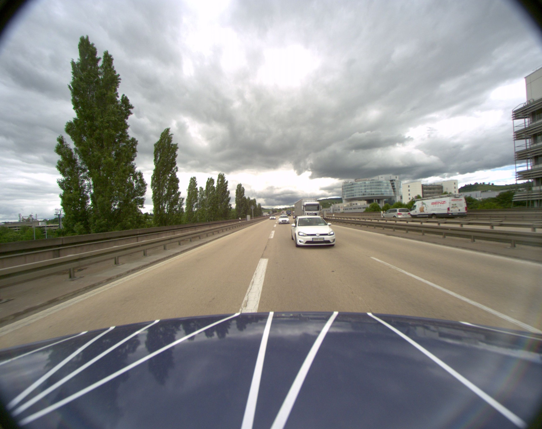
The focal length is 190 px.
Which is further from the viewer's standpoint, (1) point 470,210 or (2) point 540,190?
(2) point 540,190

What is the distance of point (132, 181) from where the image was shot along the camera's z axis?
20170 mm

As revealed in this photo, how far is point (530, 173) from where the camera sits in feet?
123

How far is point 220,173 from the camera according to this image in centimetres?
5881

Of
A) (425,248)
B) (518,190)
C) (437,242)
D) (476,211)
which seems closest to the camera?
(425,248)

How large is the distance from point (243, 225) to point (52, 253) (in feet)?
76.4

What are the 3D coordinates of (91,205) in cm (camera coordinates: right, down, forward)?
(-1936, -120, 2037)

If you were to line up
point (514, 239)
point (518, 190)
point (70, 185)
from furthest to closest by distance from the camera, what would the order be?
point (518, 190), point (70, 185), point (514, 239)

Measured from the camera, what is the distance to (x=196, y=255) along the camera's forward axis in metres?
8.29

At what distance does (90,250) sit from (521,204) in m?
74.2

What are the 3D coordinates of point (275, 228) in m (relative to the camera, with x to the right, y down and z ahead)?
(0.40, 1.40, 22.16)

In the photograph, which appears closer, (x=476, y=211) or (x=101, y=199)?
(x=101, y=199)

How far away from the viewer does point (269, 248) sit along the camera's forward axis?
31.5 ft

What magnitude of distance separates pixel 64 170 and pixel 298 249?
2154 centimetres

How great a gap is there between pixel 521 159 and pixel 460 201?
1565 inches

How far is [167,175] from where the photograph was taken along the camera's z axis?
92.8ft

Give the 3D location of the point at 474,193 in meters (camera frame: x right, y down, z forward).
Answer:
(21.13, -2.36, 19.82)

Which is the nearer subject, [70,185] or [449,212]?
[70,185]

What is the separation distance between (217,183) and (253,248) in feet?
175

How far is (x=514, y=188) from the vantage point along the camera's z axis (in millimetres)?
46215

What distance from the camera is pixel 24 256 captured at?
467 cm

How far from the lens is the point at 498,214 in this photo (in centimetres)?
1928

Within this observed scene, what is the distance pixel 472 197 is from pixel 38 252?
99.2 ft
